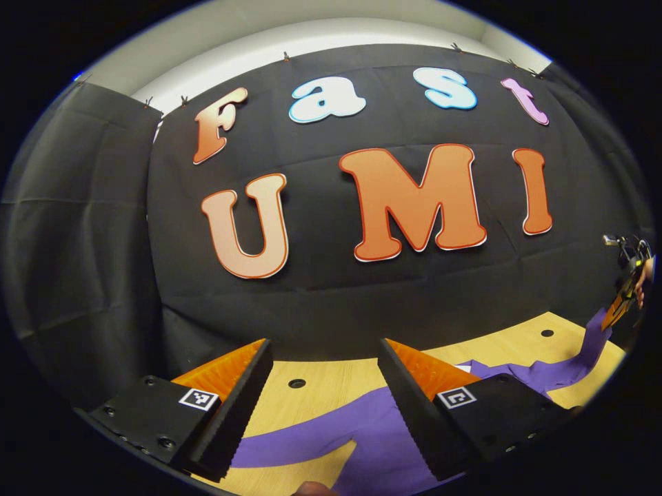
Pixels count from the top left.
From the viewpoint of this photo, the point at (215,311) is 70.8 cm away.
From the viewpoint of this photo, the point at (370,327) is 65.2 cm away.
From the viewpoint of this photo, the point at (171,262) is 71.2 cm away.
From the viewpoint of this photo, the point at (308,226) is 61.4 cm away.
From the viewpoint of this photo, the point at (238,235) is 66.2 cm away.
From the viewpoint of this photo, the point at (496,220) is 50.3 cm away.
